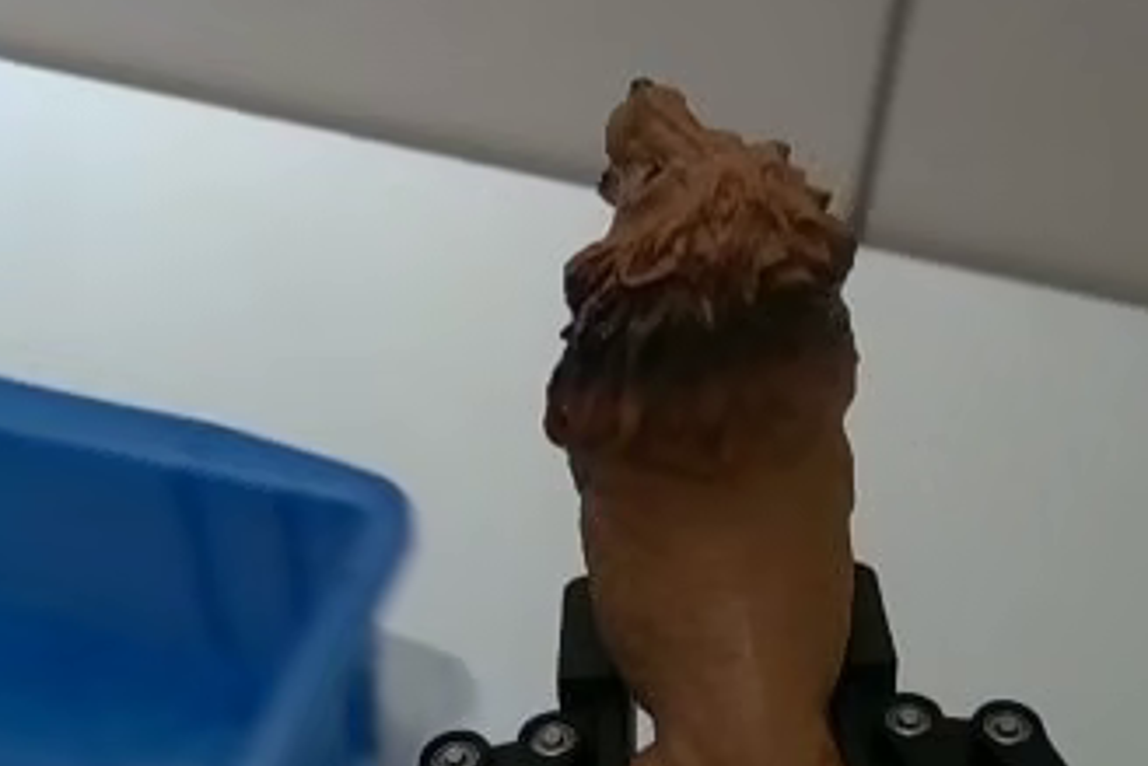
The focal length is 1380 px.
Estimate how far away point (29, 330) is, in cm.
41.8
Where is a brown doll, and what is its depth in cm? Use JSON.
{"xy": [705, 379], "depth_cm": 13.9}
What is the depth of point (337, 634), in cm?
26.5
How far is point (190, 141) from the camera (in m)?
0.493
